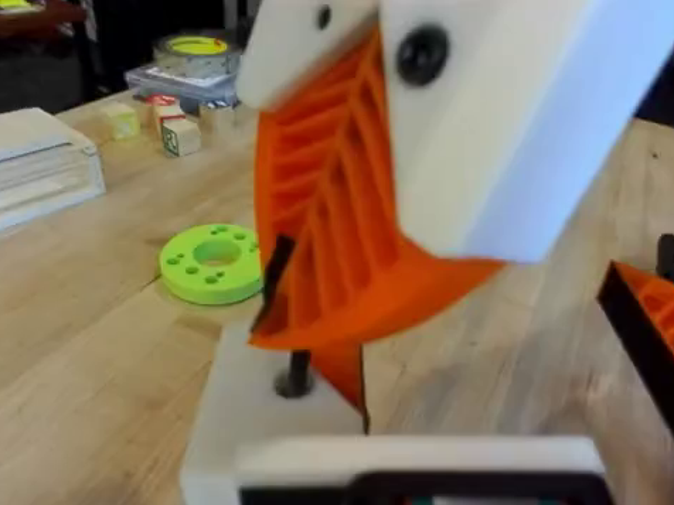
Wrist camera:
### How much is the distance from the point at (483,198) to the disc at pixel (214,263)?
0.373 meters

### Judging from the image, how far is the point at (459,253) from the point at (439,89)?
0.030 meters

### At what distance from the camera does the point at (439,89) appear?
0.094 meters

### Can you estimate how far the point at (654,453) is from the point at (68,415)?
0.371 meters

